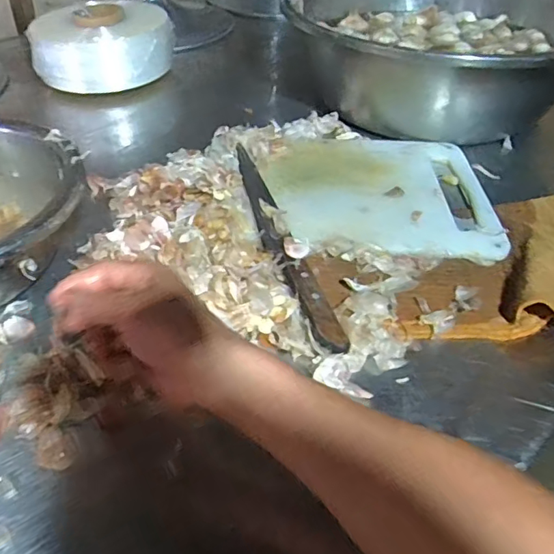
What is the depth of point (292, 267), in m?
0.568
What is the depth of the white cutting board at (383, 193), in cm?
65.1
